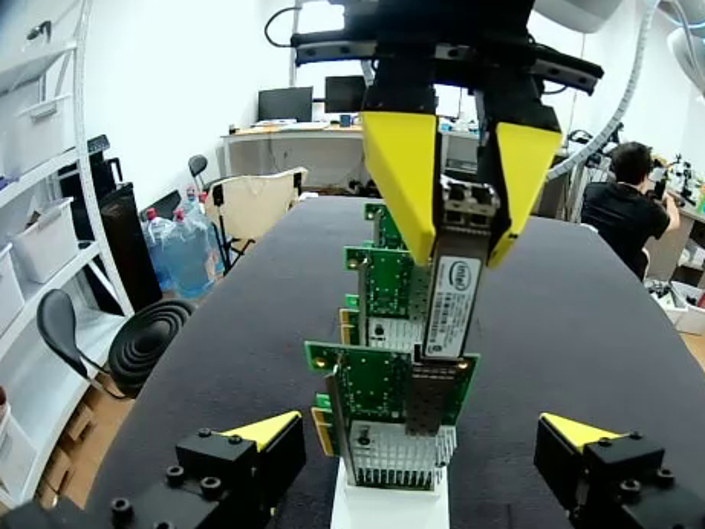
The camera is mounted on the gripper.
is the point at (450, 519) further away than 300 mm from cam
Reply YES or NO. NO
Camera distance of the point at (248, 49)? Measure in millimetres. It's 2554 mm away.
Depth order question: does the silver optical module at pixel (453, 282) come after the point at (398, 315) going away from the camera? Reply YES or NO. NO
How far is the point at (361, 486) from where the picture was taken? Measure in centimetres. Somewhere near 16.1 cm.
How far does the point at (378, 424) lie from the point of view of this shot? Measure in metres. 0.132 m, roughly.
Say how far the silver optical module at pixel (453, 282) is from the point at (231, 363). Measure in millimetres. ~281 mm
